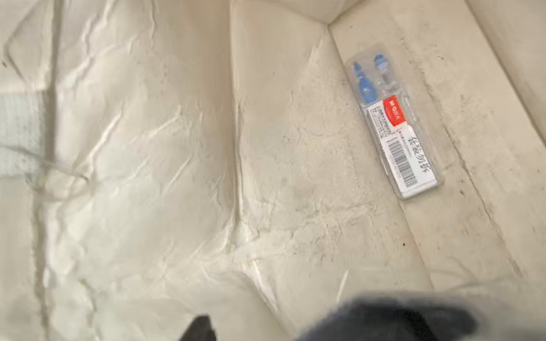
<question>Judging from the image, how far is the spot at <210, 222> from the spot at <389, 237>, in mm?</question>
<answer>136 mm</answer>
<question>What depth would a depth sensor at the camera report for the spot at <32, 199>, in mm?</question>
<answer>198 mm</answer>
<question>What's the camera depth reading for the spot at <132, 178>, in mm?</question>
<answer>237 mm</answer>
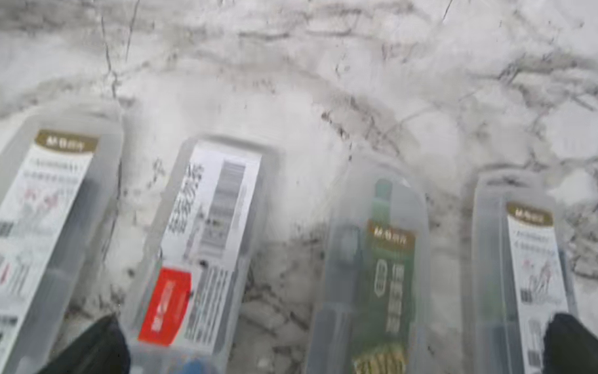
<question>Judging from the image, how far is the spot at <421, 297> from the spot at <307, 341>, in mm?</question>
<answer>61 mm</answer>
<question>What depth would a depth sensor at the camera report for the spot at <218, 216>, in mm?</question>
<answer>237 mm</answer>
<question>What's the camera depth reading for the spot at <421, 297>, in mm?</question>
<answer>233 mm</answer>
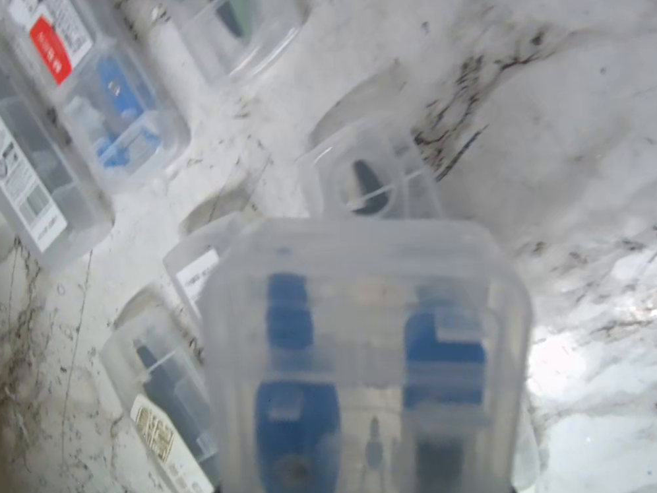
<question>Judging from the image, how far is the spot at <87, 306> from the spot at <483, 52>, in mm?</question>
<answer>219 mm</answer>
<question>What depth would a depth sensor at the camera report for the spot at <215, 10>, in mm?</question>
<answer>159 mm</answer>
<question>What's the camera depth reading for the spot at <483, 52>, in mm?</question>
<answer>135 mm</answer>
